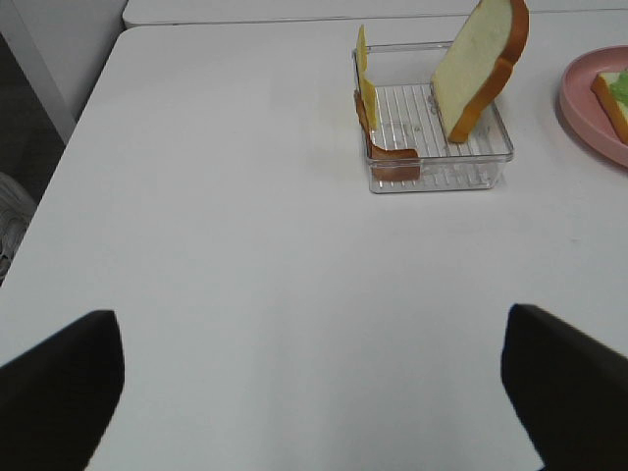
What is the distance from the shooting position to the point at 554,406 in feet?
0.329

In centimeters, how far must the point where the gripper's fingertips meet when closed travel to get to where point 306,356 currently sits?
26.3

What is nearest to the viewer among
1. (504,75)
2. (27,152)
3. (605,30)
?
(504,75)

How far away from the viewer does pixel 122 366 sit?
0.121 metres

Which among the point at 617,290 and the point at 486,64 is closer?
the point at 617,290

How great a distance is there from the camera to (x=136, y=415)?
0.349m

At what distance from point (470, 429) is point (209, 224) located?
278mm

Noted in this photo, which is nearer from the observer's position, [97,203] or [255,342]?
[255,342]

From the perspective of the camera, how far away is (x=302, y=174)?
0.500 meters

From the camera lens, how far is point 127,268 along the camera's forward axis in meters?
0.431

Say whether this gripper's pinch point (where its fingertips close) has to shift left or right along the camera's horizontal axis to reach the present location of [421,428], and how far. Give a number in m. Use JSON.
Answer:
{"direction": "right", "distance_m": 0.075}

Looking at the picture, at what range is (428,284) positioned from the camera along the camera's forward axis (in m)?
0.411

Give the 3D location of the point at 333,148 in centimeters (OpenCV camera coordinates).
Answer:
(2.3, -7.1, 52.3)

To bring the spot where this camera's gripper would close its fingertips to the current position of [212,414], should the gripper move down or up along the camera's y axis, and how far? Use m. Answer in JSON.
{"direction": "down", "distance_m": 0.111}

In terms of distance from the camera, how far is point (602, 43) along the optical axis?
631 mm

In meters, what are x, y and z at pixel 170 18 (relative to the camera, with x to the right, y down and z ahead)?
(-0.207, -0.286, 0.712)

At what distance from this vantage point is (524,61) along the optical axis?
2.013 feet

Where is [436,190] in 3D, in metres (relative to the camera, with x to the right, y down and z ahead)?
(0.122, -0.023, 0.479)

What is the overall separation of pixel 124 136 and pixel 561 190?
463mm

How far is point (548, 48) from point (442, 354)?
45.9cm

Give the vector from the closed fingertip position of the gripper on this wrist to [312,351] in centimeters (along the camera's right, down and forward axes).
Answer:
(0.0, 7.5, 25.4)

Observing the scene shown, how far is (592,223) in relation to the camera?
1.467 feet

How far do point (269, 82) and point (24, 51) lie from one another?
0.882ft

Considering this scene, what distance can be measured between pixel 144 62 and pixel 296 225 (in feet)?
1.138

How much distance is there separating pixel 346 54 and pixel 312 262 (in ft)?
1.086

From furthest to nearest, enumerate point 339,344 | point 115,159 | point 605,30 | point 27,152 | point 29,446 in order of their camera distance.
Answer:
point 27,152 > point 605,30 > point 115,159 > point 339,344 > point 29,446

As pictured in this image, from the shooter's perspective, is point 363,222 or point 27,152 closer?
point 363,222
